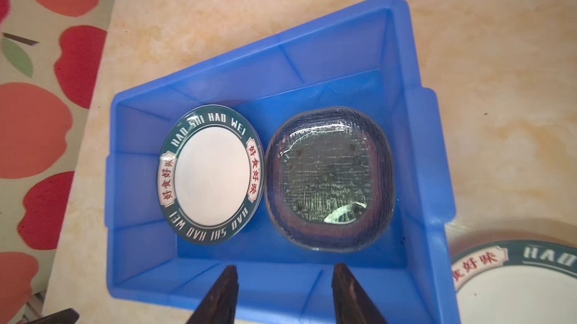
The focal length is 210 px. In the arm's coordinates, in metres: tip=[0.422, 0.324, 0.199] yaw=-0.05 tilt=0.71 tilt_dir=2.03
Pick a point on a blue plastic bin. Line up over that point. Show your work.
Blue plastic bin: at (343, 60)
Going straight down, the gripper lands at: (335, 223)
Offset right in the picture ≈ 0.016 m
Offset up in the picture ≈ 0.165 m
Picture right, in the arm's axes = (cos(yaw), sin(yaw)) = (cos(-0.05), sin(-0.05)) = (0.999, -0.050)
Picture up, in the arm's axes = (-sin(yaw), cos(yaw)) = (0.050, 0.999)
Move = offset right × picture right + offset up × picture up = 0.016 × (0.999, -0.050) + 0.165 × (0.050, 0.999) = (0.024, 0.164) m
Goal = tip + move = (0.422, 0.324) + (0.024, 0.164) = (0.446, 0.488) m
Length of the move = √(0.024² + 0.164²) = 0.166 m
Lined up before moving (within 0.02 m)? 0.166 ≥ 0.02, so no
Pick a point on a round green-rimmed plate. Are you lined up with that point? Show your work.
Round green-rimmed plate: at (209, 164)
Going straight down, the gripper lands at: (335, 223)
Offset right in the picture ≈ -0.178 m
Offset up in the picture ≈ 0.067 m
Picture right, in the arm's axes = (cos(yaw), sin(yaw)) = (cos(-0.05), sin(-0.05)) = (0.999, -0.050)
Picture up, in the arm's axes = (-sin(yaw), cos(yaw)) = (0.050, 0.999)
Move = offset right × picture right + offset up × picture up = -0.178 × (0.999, -0.050) + 0.067 × (0.050, 0.999) = (-0.174, 0.076) m
Goal = tip + move = (0.422, 0.324) + (-0.174, 0.076) = (0.248, 0.400) m
Length of the move = √((-0.174)² + 0.076²) = 0.190 m
Lined up (within 0.02 m)? 0.190 ≥ 0.02, so no
